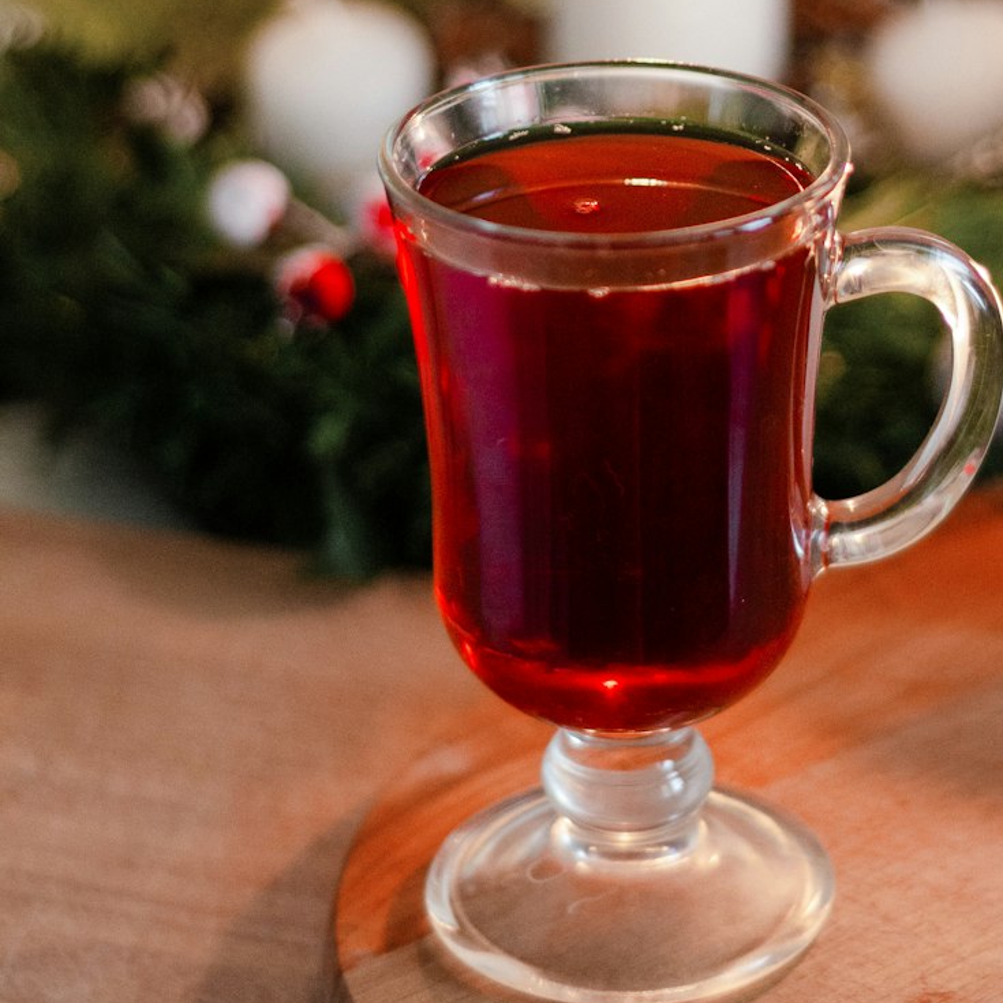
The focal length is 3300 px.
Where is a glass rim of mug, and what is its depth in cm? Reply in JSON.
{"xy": [669, 124], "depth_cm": 56.8}
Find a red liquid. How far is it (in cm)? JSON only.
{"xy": [617, 440], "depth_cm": 52.7}
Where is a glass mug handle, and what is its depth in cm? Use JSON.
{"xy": [955, 412], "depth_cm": 57.2}
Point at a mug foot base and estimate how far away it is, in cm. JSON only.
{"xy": [629, 902], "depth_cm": 57.3}
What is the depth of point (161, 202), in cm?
71.4
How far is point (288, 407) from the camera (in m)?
0.673
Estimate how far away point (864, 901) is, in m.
0.571
